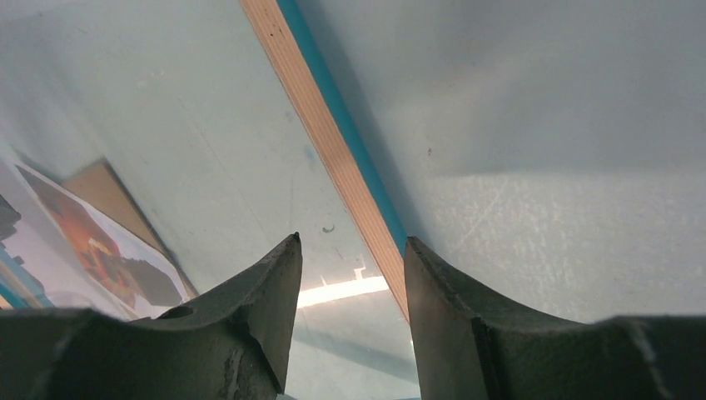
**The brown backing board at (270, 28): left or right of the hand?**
left

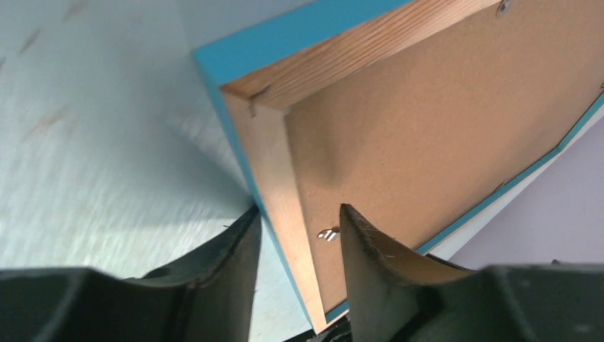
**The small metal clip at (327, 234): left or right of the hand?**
right

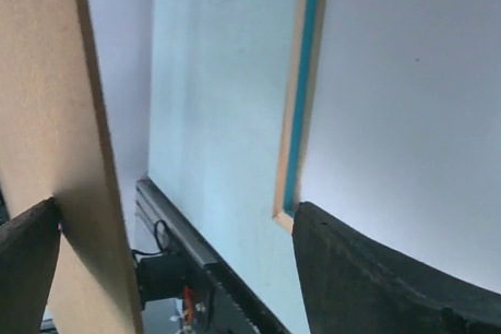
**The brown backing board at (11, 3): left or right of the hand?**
left

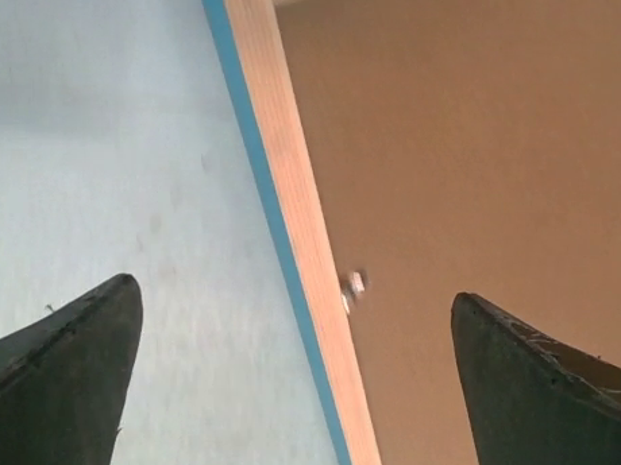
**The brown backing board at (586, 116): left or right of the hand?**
right

